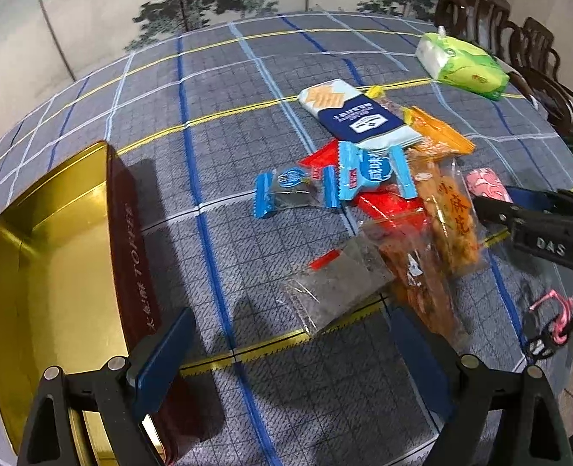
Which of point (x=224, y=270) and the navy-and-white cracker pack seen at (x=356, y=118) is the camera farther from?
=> It would be the navy-and-white cracker pack seen at (x=356, y=118).
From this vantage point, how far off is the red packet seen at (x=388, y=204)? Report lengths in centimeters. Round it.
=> 18 centimeters or so.
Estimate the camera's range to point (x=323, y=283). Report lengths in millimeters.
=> About 143 millimeters from the camera.
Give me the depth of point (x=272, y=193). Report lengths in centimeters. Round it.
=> I'd say 18 centimeters.
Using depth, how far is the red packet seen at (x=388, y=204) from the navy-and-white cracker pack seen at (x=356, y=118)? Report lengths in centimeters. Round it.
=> Just about 8 centimeters.
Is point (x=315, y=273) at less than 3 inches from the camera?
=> No.
